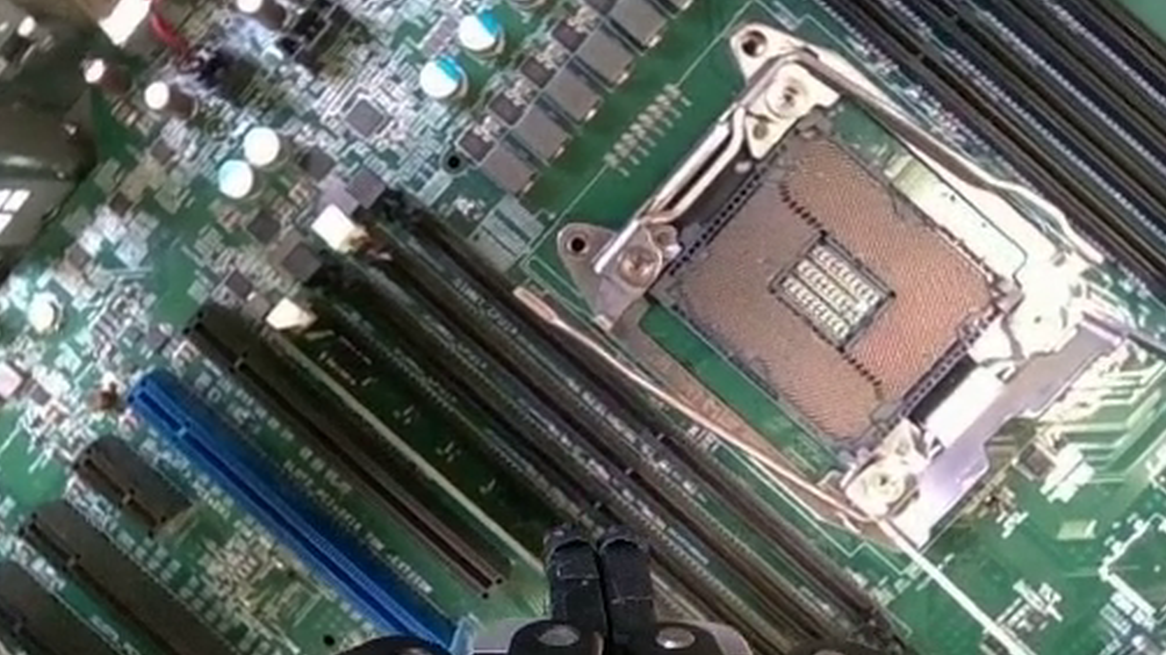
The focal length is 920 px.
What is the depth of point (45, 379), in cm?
21.5
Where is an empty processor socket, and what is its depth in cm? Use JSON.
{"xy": [844, 286], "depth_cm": 19.7}
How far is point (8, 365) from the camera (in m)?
0.213
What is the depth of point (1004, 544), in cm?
19.8
